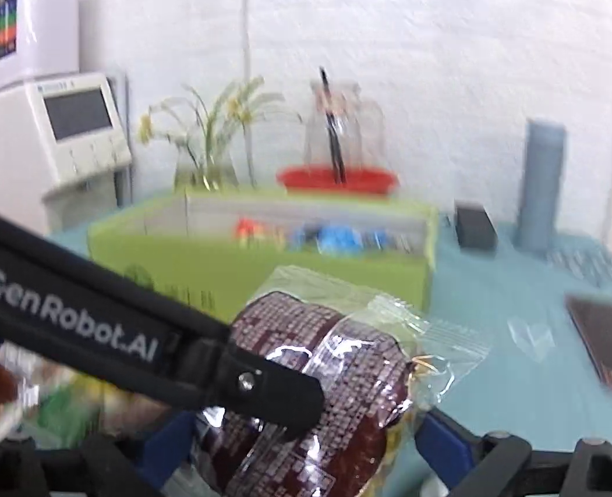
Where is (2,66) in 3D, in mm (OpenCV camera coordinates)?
(-616, -399, 672)

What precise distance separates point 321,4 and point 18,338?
2.519 feet

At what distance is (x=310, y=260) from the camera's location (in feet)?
0.925

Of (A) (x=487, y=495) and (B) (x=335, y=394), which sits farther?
(B) (x=335, y=394)

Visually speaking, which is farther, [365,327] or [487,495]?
[365,327]

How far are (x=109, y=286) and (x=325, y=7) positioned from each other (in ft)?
2.475

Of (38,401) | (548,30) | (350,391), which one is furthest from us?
(548,30)

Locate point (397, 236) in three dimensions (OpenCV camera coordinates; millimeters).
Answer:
(89, -13, 420)

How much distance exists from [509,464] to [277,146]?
2.508 ft

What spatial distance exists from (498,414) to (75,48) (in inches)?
37.96

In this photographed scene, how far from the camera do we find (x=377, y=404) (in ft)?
0.386

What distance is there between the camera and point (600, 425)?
232 mm

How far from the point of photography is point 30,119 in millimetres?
661

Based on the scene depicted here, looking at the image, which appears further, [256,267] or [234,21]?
[234,21]

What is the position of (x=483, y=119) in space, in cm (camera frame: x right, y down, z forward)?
(29.1, -22.1, 65.6)

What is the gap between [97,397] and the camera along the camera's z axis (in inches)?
9.45

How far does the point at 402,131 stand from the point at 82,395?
2.080ft

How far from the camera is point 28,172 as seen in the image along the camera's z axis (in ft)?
2.315

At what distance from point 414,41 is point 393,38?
1.39 inches

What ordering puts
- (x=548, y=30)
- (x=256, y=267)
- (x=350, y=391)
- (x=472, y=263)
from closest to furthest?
(x=350, y=391)
(x=256, y=267)
(x=472, y=263)
(x=548, y=30)

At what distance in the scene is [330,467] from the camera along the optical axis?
111 mm

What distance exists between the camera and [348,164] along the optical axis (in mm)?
689

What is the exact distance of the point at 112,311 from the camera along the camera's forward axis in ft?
0.203
